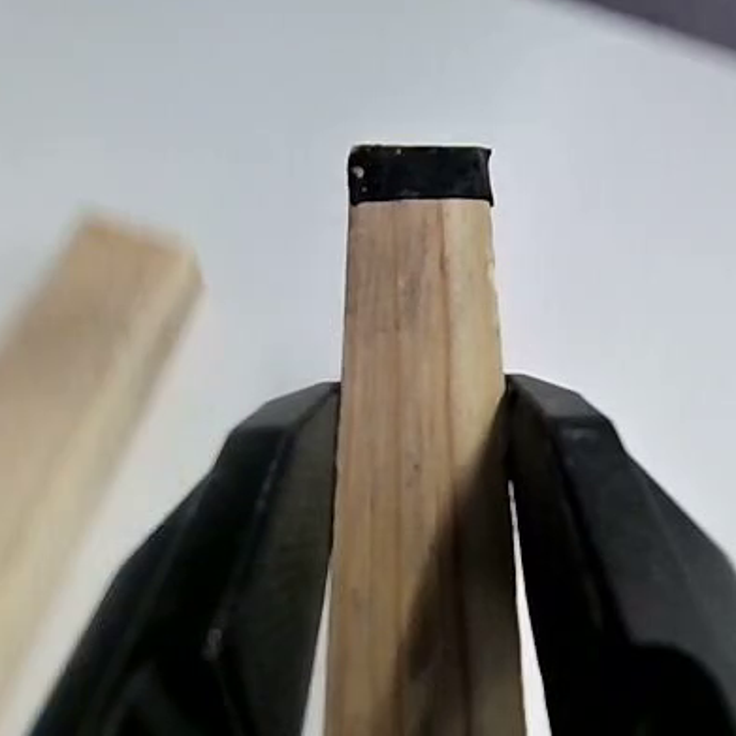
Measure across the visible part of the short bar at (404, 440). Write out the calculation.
Actual size ≈ 2.6 cm
Edge pixels: (337, 440), (499, 440)
Size in the image = 499 − 337 = 162 px
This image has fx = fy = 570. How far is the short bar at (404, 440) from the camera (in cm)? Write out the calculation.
Distance = focal length × actual size / size in the image = 570 × 2.6 / 162 = 9.1 cm
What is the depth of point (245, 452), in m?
0.072
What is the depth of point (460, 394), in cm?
9.4
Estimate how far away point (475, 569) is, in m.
0.083
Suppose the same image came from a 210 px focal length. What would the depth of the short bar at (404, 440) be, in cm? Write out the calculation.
Distance = focal length × actual size / size in the image = 210 × 2.6 / 162 = 3.4 cm
